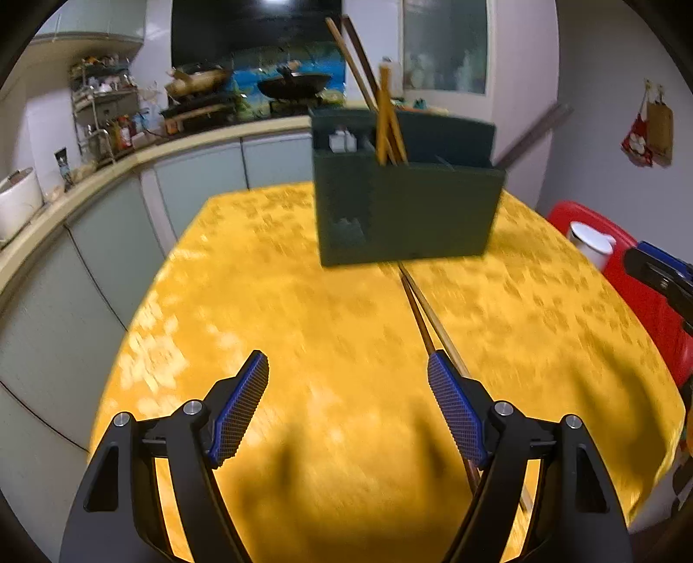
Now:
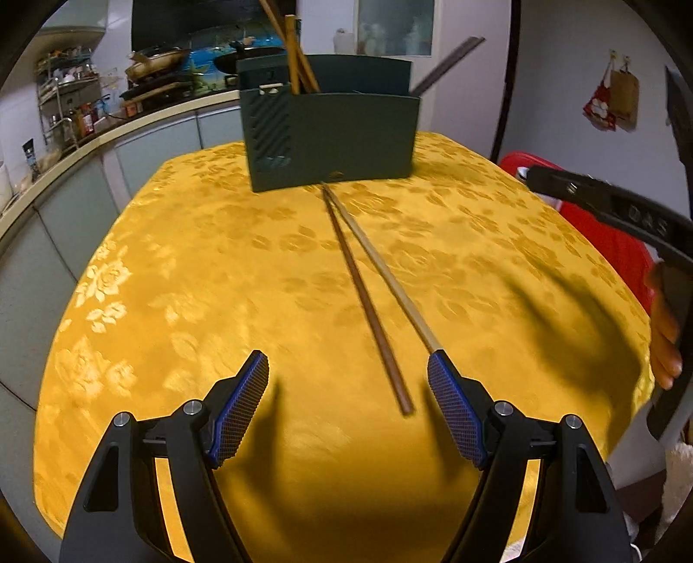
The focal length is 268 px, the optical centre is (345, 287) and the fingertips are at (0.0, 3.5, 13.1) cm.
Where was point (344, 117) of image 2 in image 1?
[430, 194]
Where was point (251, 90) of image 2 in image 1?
[331, 154]
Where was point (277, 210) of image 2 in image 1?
[356, 301]
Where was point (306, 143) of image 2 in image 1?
[387, 219]
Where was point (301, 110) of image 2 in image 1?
[385, 183]
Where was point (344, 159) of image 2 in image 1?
[423, 237]
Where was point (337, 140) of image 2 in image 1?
[419, 219]
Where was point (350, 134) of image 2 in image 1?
[434, 213]
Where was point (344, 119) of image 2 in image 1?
[430, 197]
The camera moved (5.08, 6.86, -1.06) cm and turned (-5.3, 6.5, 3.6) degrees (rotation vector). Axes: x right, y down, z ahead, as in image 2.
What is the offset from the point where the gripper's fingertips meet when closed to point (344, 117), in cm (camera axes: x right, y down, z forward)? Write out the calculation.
Same point in image 1: (430, 194)
Lens distortion: too large to triangulate
Estimated depth ≈ 25.0 cm
Right of the camera ≈ -0.1 cm
Down from the camera ≈ -18.7 cm
Offset = (right, down, depth) - fingertips = (-0.1, -18.7, 25.0) - (0.0, 3.5, 13.1) = (-0.1, -22.2, 11.9) cm
Between the fingers? no
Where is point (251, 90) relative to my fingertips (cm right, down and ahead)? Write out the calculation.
Same point in image 1: (331, 154)
Lens distortion: too large to triangulate
Estimated depth ≈ 20.3 cm
Right of the camera ≈ -9.5 cm
Down from the camera ≈ -20.0 cm
Offset = (right, down, depth) - fingertips = (-9.5, -20.0, 20.3) - (0.0, 3.5, 13.1) = (-9.5, -23.5, 7.2) cm
Between the fingers? no
